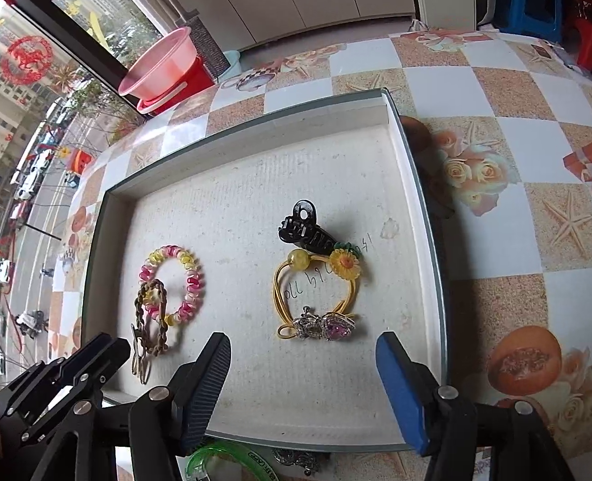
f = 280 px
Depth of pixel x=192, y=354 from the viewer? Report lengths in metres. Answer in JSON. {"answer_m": 0.183}
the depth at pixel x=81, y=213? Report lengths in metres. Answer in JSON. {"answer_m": 0.337}
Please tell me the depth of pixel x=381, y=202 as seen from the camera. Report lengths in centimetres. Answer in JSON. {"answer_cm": 17.3}
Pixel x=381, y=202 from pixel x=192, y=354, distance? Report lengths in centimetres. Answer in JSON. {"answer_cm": 16.9}
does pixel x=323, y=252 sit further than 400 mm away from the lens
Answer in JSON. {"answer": false}
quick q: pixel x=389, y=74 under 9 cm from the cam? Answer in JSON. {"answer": false}
